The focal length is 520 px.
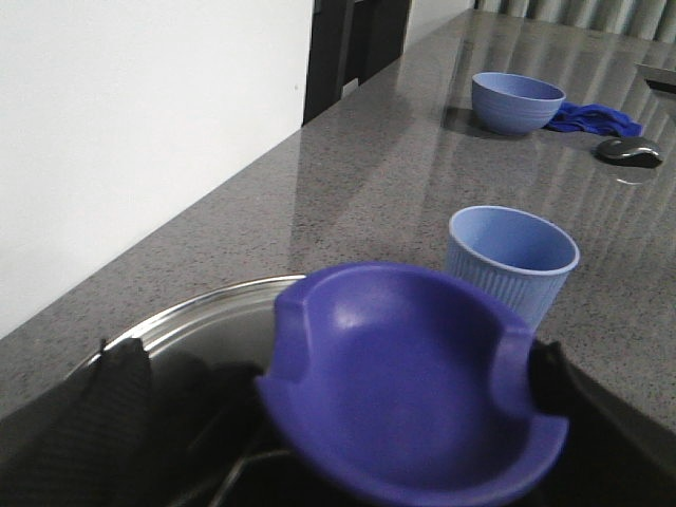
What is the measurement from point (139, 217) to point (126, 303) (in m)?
0.100

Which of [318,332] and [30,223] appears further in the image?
[30,223]

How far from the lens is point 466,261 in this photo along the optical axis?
0.341 meters

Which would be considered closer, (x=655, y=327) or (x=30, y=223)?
(x=30, y=223)

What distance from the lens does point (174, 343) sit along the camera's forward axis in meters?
0.208

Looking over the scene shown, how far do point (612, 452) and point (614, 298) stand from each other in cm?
46.8

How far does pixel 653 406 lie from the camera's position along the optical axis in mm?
380

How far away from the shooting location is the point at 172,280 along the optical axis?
0.418m

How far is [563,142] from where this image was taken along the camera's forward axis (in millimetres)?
879

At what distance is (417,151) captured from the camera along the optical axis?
745mm

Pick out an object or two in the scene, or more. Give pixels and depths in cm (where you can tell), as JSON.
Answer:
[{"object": "light blue ribbed cup", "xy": [511, 260]}, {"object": "purple lid knob", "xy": [411, 390], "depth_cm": 10.7}, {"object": "dark mouse", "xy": [628, 151], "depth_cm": 80.3}, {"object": "blue cloth", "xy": [592, 114], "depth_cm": 95.1}, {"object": "blue bowl", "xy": [515, 100], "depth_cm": 80.7}]

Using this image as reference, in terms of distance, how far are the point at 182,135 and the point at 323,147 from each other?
10.23 inches

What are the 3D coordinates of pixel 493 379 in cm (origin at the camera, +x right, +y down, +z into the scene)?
(3.1, 3.0, 10.6)

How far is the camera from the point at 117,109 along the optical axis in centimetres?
38.8

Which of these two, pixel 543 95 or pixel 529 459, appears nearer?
pixel 529 459

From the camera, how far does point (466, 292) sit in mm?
118

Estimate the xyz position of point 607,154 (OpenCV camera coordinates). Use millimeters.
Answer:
(414, -120, 807)

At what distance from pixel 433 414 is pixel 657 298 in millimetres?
492
